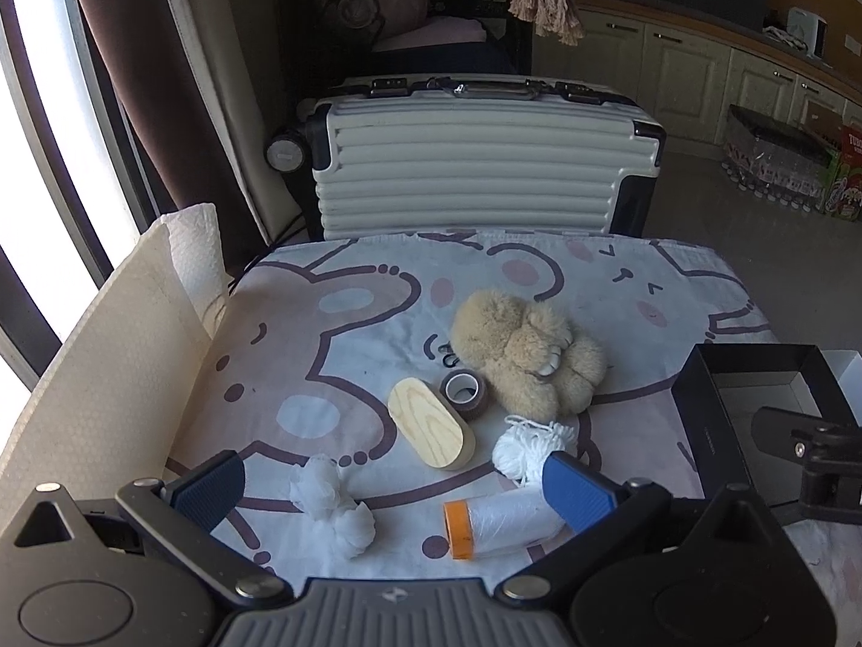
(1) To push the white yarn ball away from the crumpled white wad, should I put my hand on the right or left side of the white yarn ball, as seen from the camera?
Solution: left
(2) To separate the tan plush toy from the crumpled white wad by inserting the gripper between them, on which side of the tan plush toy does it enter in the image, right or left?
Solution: left
